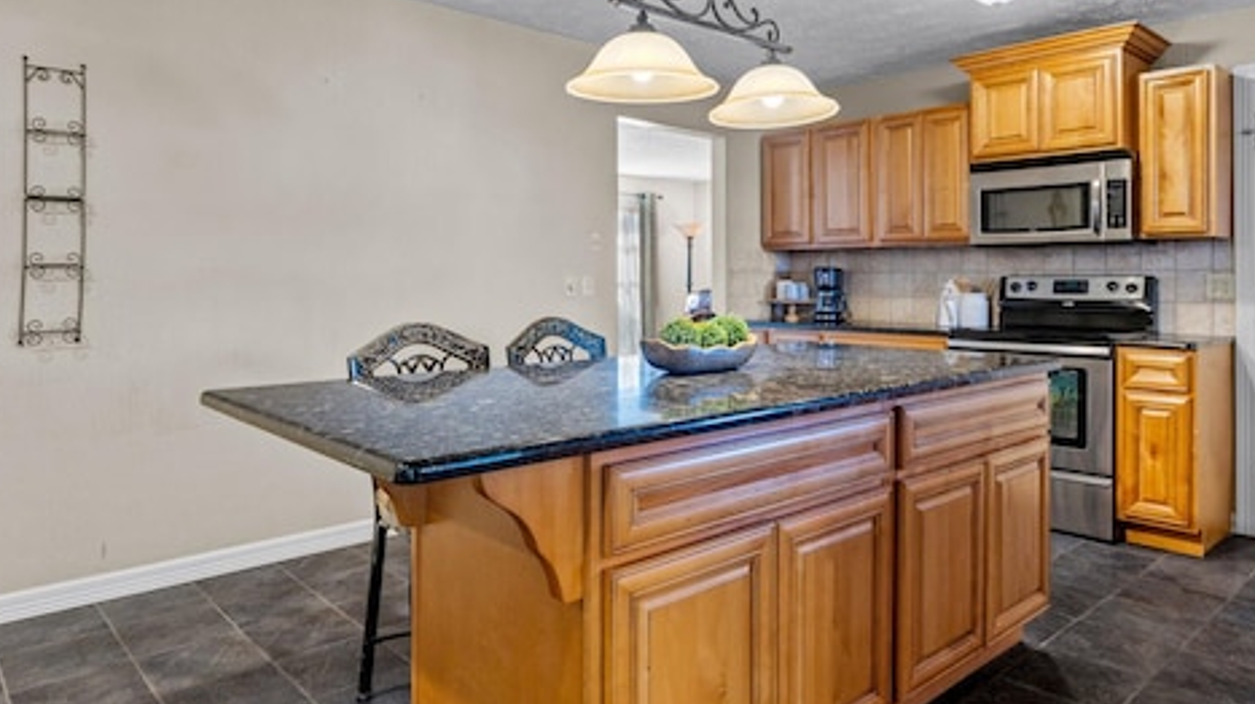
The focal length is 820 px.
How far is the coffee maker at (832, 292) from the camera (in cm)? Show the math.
Endpoints: (830, 266), (829, 326)
Actual size ≈ 39.0 cm
Size in pixels = √((830 − 829)² + (326 − 266)²) = 60 px
Distance = focal length × actual size ÷ size in pixels = 820 × 39.0 ÷ 60 = 533.0 cm
